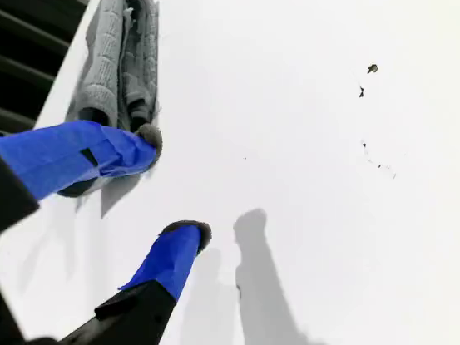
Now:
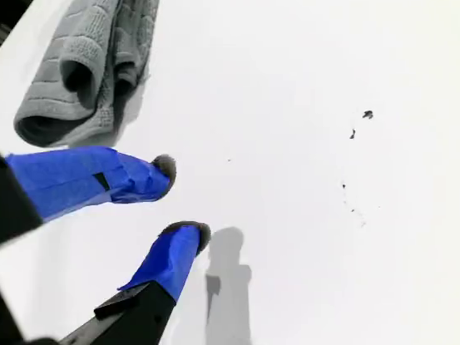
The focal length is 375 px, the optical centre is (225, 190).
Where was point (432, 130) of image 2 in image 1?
[443, 59]
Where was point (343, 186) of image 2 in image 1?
[364, 145]
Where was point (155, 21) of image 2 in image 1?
[157, 60]
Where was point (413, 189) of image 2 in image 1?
[438, 124]
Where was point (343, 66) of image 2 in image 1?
[338, 32]
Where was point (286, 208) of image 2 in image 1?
[309, 185]
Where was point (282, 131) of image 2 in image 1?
[290, 113]
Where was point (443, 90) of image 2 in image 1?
[444, 18]
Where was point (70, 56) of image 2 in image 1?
[84, 103]
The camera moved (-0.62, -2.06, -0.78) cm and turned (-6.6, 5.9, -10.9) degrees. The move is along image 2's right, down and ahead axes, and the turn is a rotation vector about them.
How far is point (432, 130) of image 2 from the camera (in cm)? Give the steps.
In image 1: (443, 59)
Lens distortion: small
Corrected for the turn = (443, 59) rotated by (6.6, -5.9, 10.9) degrees = (426, 58)
Shift in y = 58 - 130 = -72 px
Pixels from centre = 58 - 190 = -132 px
Depth = (focal length * move down - pixels from centre * move ahead) / shift = (375 * (-2.06) - (-132) * (-0.78)) / (-72) = (-772.5 - 102.96) / (-72) = -875.46 / (-72) = 12.2 cm
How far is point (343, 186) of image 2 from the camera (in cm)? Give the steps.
In image 1: (364, 145)
Lens distortion: small
Corrected for the turn = (364, 145) rotated by (6.6, -5.9, 10.9) degrees = (333, 126)
Shift in y = 126 - 186 = -60 px
Pixels from centre = 126 - 190 = -64 px
Depth = (focal length * move down - pixels from centre * move ahead) / shift = (375 * (-2.06) - (-64) * (-0.78)) / (-60) = (-772.5 - 49.92) / (-60) = -822.42 / (-60) = 13.7 cm
